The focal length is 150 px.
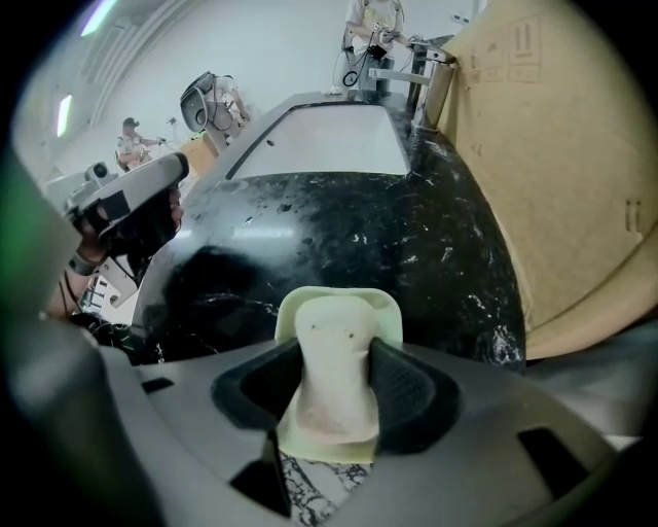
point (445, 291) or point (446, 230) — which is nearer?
point (445, 291)

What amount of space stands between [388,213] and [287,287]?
0.125m

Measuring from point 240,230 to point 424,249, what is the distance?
0.200 m

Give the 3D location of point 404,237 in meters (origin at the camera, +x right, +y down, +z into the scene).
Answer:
(0.069, -0.023, 0.143)

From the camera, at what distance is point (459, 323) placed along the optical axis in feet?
0.345

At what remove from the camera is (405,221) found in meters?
0.150

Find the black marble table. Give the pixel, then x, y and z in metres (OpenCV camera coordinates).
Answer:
(411, 237), at (0.077, -0.023, 0.142)

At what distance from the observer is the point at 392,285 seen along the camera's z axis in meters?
0.125

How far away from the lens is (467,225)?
0.144m

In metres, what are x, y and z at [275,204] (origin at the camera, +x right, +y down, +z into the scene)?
(-0.072, -0.068, 0.174)

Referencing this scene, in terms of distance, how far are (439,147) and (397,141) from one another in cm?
8.1

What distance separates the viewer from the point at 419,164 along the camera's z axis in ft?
0.635

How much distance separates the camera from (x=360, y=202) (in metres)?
0.165

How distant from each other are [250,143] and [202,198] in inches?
6.79

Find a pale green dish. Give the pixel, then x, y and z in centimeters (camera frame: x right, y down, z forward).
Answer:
[296, 307], at (-2.6, 3.2, 10.2)

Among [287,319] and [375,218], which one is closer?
[287,319]

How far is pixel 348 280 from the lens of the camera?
0.130 m

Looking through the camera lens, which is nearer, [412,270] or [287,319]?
[287,319]

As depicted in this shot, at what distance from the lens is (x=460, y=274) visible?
0.403 feet
